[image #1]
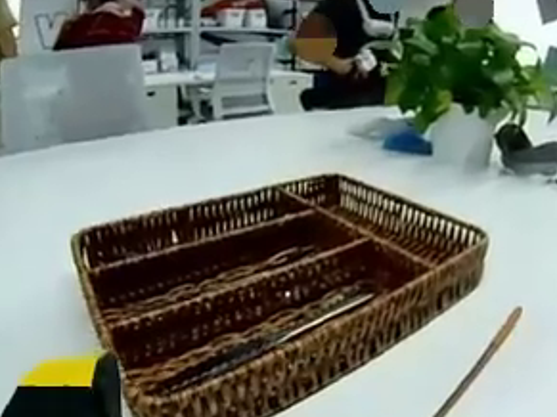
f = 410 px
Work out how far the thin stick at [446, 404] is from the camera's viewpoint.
23.7 centimeters.

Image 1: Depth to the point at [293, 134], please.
101.2 centimeters.

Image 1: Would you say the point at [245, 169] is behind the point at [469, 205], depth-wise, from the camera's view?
Yes.

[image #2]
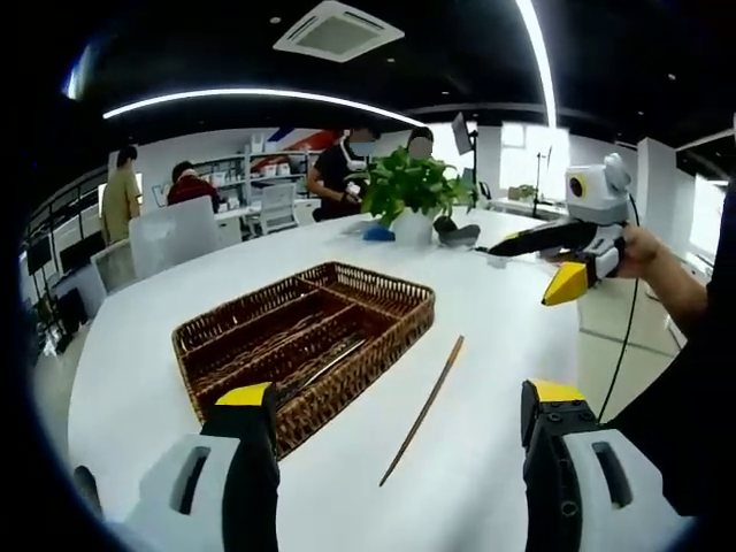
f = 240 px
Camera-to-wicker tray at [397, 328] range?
28.5 centimeters.

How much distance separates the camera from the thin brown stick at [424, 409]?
23.0 centimeters.

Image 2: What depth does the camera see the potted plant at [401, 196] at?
68.1 centimeters.

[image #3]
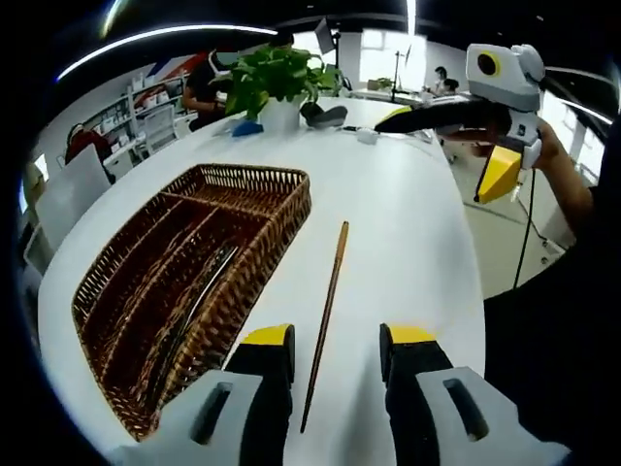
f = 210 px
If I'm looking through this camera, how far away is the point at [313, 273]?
21.2 centimeters.

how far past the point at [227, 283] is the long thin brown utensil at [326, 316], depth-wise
3.7 centimeters.

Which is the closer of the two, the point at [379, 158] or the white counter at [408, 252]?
The white counter at [408, 252].

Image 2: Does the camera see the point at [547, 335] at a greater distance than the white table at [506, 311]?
No.

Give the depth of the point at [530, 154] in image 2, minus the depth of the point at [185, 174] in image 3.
343.6 centimeters.

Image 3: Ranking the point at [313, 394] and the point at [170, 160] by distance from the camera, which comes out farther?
The point at [170, 160].

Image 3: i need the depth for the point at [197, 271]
19.7 centimeters.

